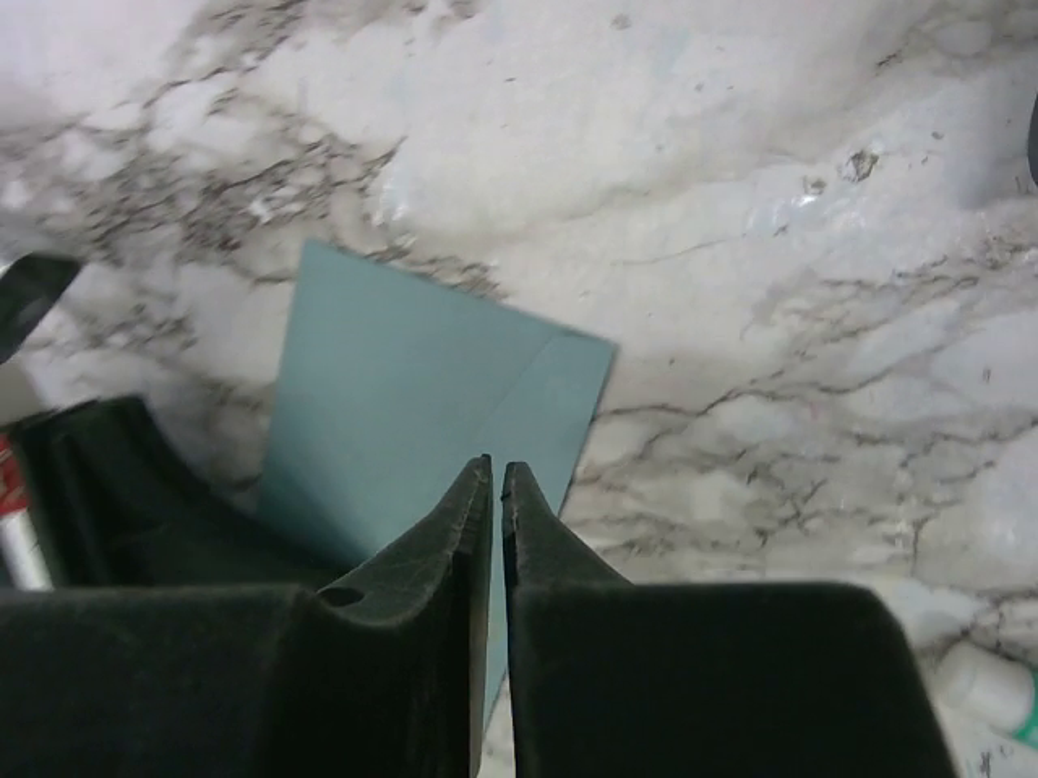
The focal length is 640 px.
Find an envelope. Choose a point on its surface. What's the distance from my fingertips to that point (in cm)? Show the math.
Where the fingertips would meet: at (498, 477), depth ~ 14.9 cm
Envelope: at (412, 376), depth ~ 21.3 cm
Ahead = object depth - fingertip depth = 21.3 - 14.9 = 6.4 cm
Right of the fingertips ~ -3.1 cm
Down from the fingertips ~ -2.5 cm
Total distance = sqrt(ahead**2 + right**2 + down**2) = sqrt(6.4**2 + (-3.1)**2 + (-2.5)**2) = 7.5 cm
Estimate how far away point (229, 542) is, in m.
0.20
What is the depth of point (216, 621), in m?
0.03
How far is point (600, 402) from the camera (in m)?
0.20
